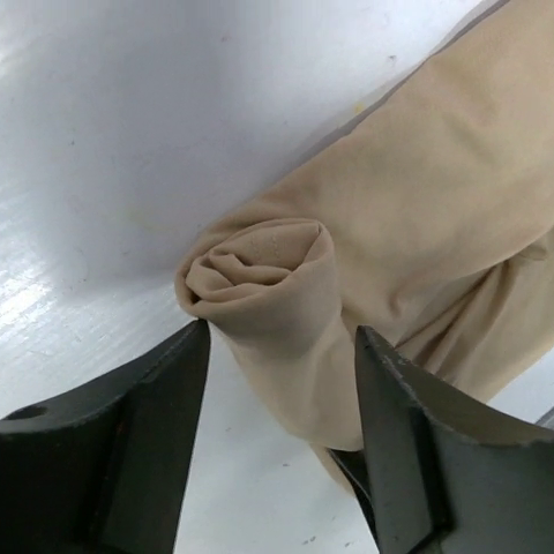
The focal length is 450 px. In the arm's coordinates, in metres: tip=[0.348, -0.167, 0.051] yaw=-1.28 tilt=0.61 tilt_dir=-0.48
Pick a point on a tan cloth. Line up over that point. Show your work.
Tan cloth: pixel (498, 199)
Where the gripper would land: (274, 324)
Error right in the image ≈ 0.125 m
Error up in the image ≈ 0.023 m
Image right, in the arm's axes = (cos(yaw), sin(yaw)) = (cos(-1.28), sin(-1.28)) = (0.287, -0.958)
Image up, in the arm's axes = (-sin(yaw), cos(yaw)) = (0.958, 0.287)
Move = error right × image right + error up × image up = 0.125 × (0.287, -0.958) + 0.023 × (0.958, 0.287) = (0.058, -0.113) m
Target = tip + move = (0.348, -0.167) + (0.058, -0.113) = (0.406, -0.280) m
Length of the move = √(0.058² + (-0.113)²) = 0.127 m
Lined up before the move (within 0.02 m)? 0.127 ≥ 0.02, so no
